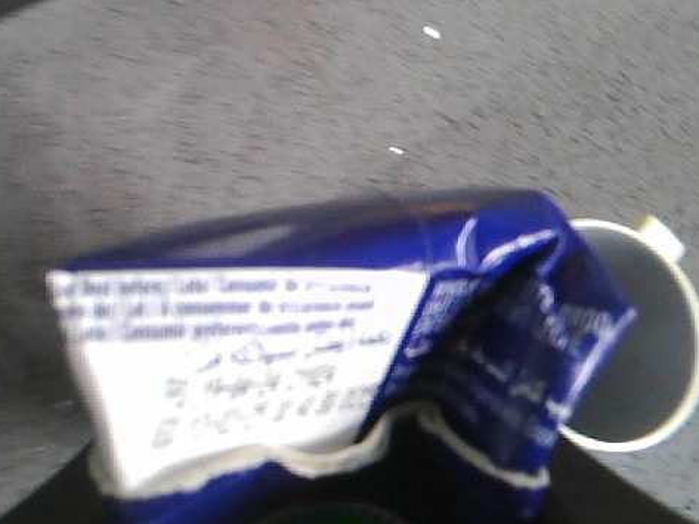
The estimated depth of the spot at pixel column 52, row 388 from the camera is 30.9 cm.
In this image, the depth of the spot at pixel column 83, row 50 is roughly 34.9 cm.
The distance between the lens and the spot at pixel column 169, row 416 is 6.6 cm.
